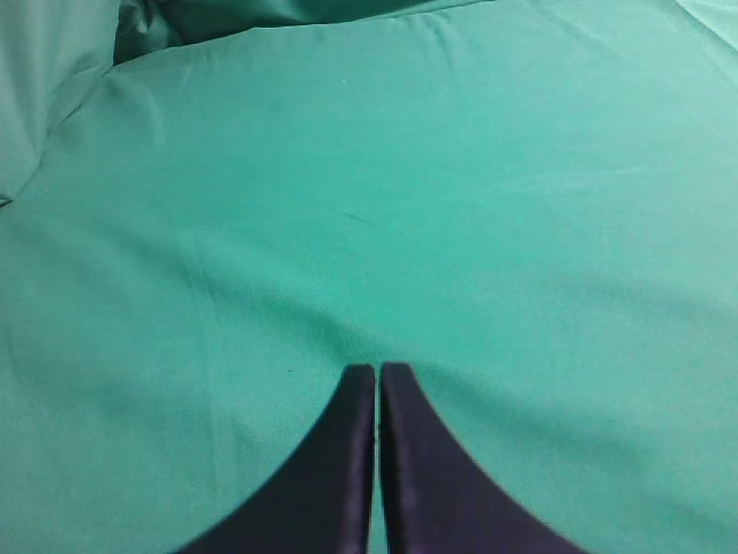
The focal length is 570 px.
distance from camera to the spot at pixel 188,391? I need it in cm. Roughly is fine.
28 centimetres
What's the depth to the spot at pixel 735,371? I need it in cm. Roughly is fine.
26 centimetres
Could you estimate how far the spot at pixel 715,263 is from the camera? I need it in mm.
305 millimetres
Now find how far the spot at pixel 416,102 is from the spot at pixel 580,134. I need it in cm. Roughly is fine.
12 centimetres
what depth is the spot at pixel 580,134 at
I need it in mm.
394 millimetres
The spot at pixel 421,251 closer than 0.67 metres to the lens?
yes
